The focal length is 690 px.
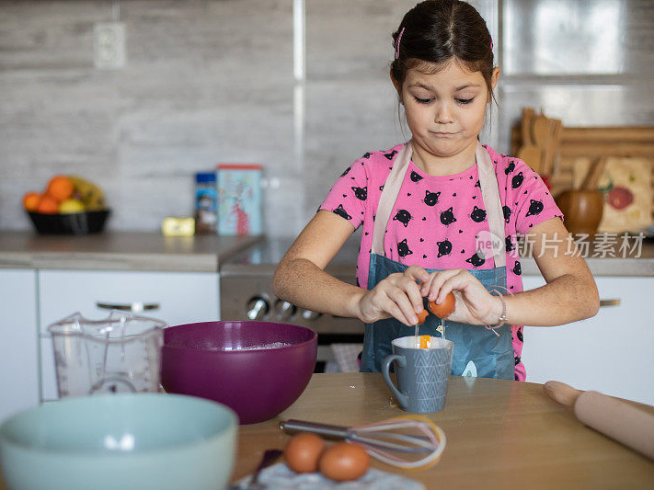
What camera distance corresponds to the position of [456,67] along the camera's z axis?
47.1 inches

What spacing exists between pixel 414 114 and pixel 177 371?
0.67 metres

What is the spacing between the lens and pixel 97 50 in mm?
2420

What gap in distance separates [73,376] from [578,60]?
2072mm

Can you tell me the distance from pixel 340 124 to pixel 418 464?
177 cm

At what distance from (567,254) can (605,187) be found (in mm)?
1161

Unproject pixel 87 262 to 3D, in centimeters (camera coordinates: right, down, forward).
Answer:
(-65, 5, 185)

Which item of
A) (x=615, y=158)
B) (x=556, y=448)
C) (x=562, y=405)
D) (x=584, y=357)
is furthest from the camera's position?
(x=615, y=158)

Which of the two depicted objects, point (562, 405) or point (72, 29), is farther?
point (72, 29)

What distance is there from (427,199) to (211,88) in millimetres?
1245

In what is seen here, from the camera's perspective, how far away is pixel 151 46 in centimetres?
239

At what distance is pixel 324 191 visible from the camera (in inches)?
93.5

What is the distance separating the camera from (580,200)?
6.81ft

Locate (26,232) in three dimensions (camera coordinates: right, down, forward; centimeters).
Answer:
(-106, -5, 242)

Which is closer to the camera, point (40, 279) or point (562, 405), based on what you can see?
point (562, 405)

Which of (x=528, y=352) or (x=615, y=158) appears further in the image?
(x=615, y=158)

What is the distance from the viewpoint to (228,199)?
7.59ft

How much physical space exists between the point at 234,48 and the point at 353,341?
3.74 ft

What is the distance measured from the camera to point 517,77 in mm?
2282

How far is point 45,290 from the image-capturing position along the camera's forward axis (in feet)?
6.10

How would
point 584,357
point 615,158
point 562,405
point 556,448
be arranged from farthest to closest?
point 615,158 > point 584,357 > point 562,405 > point 556,448

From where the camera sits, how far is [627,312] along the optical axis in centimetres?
181

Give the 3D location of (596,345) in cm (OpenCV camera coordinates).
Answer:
(71, 26, 183)
